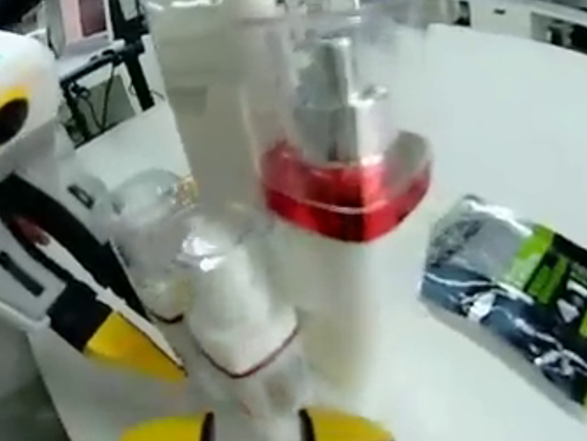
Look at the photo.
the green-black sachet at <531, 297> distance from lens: 7 inches
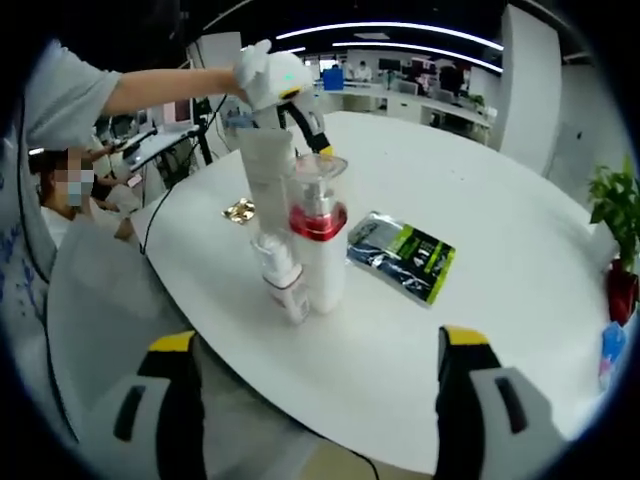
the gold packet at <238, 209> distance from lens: 15 inches
